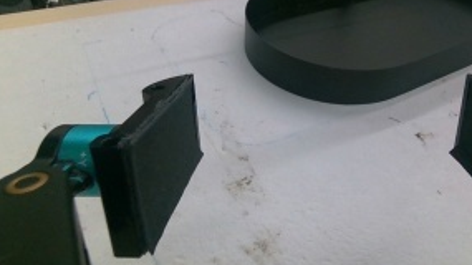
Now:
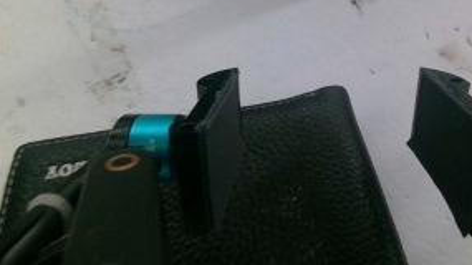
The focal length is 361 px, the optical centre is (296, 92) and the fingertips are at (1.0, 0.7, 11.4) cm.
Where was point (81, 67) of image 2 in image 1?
[218, 170]
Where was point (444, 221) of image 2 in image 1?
out of view
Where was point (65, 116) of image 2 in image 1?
[210, 207]
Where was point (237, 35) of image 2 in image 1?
[332, 154]
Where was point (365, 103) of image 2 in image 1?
[436, 218]
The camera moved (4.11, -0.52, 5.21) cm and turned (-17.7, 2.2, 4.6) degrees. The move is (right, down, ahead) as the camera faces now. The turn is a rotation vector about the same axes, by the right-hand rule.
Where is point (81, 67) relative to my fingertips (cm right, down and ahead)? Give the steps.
Match in image 1: (218, 170)
Lens distortion: small
With the camera's turn undone = (218, 170) rotated by (17.7, -2.2, -4.6) degrees = (207, 64)
Disparity in x = 207 - 81 = 126 px
Pixels from centre = 207 - 296 = -89 px
Depth = (focal length × move right - pixels from centre × move ahead) / disparity = (361 × 4.11 - (-89) × 5.21) / 126 = (1483.71 - (-463.69)) / 126 = 1947.4 / 126 = 15.5 cm
Right of the camera = (x - centre x) × depth / focal length = (81 - 296) × 15.5 / 361 = -9.2 cm
Down from the camera = (y - centre y) × depth / focal length = (67 - 92) × 15.5 / 361 = -1.1 cm
From the fingertips = (right, down, depth) - fingertips = (-9.2, -1.1, 15.5) - (1.0, 0.7, 11.4) = (-10.2, -1.8, 4.1) cm
Would the fingertips close on that exact spot? no
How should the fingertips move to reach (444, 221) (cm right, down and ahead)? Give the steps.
Match in image 1: out of view, so can't triangulate
Depth by eye ≈ 12.7 cm
Right of the camera = (x - centre x) × depth / focal length = (444 - 296) × 12.7 / 361 = 5.2 cm
Down from the camera = (y - centre y) × depth / focal length = (221 - 92) × 12.7 / 361 = 4.5 cm
From the fingertips = (right, down, depth) - fingertips = (5.2, 4.5, 12.7) - (1.0, 0.7, 11.4) = (4.2, 3.8, 1.3) cm
Would the fingertips close on that exact spot? no
